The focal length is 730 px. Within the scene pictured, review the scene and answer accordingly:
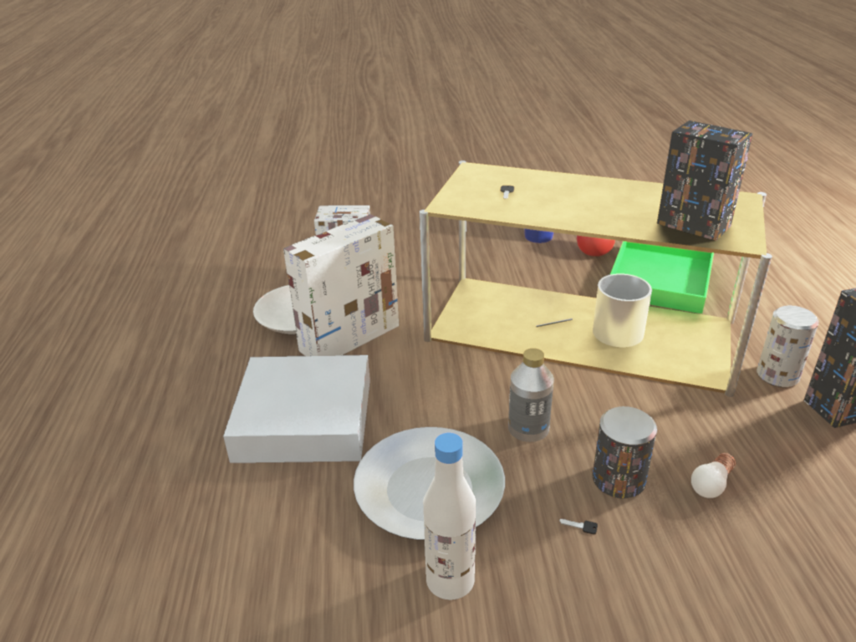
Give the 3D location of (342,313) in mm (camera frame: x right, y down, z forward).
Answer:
(-147, -14, 1254)

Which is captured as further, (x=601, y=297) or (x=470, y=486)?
(x=601, y=297)

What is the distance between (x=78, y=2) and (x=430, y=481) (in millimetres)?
4156

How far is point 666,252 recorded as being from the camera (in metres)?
1.560

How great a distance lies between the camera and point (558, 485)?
3.379ft

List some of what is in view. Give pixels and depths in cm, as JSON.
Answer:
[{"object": "bulb", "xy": [712, 476], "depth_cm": 98.0}, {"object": "bottle", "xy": [531, 398], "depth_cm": 105.5}]

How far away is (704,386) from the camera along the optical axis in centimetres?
119.1

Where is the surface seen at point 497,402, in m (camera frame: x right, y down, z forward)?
(0.113, 0.132, 1.181)

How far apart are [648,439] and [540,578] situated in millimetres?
225

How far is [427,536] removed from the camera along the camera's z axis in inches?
33.04

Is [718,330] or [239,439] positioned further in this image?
[718,330]

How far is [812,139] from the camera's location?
6.895 ft

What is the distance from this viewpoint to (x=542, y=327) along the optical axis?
1341 mm

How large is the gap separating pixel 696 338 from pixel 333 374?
0.648 meters

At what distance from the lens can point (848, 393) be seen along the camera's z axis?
107.2cm

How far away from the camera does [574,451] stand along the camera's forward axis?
1.084 m

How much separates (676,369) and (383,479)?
53.8 centimetres
